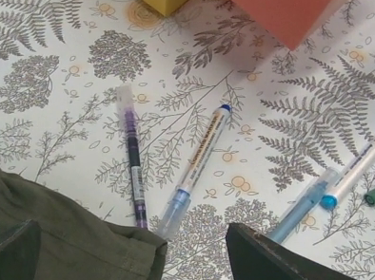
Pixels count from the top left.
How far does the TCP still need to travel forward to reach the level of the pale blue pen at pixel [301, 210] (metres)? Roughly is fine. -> 0.10
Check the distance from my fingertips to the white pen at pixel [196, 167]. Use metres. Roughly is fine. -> 0.18
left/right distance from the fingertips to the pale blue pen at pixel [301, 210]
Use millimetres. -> right: 135
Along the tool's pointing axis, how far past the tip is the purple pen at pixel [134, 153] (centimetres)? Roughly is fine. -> 15
